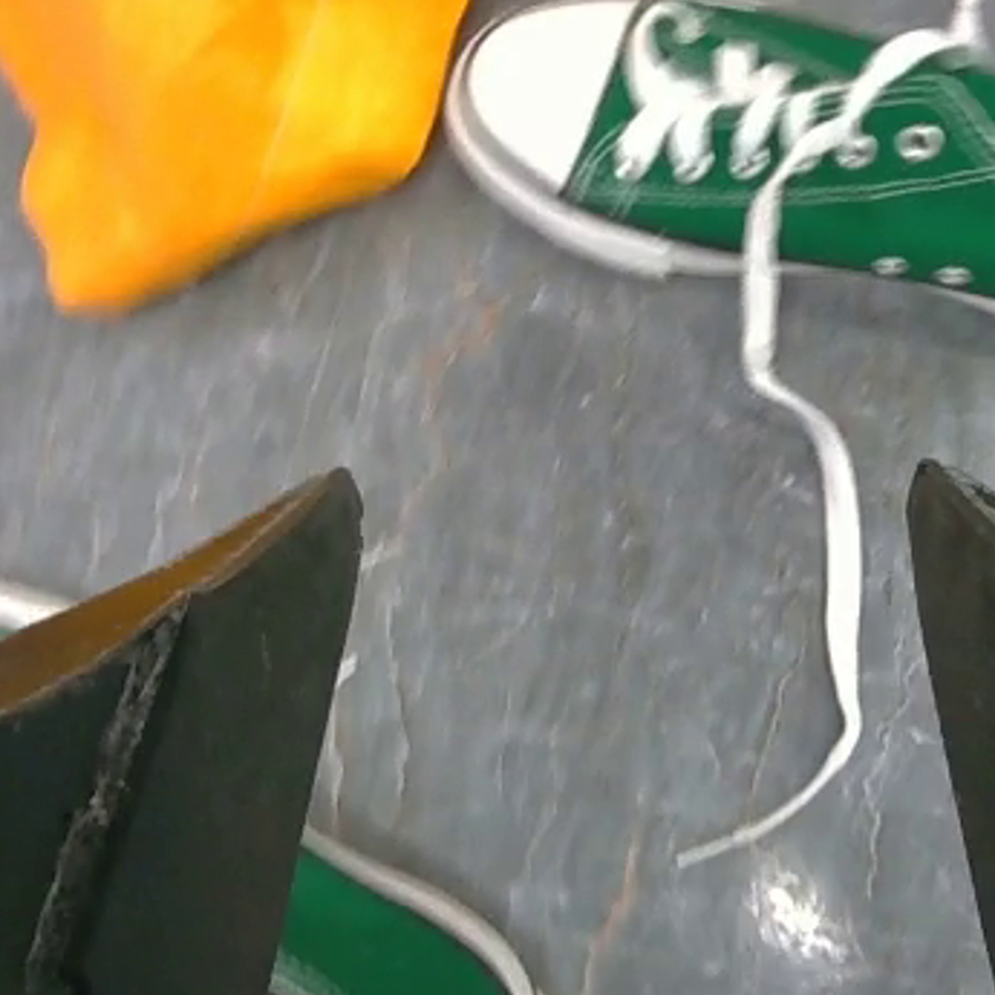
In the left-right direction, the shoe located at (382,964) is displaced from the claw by 6 centimeters to the left.
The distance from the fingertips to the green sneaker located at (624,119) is 21 centimeters.
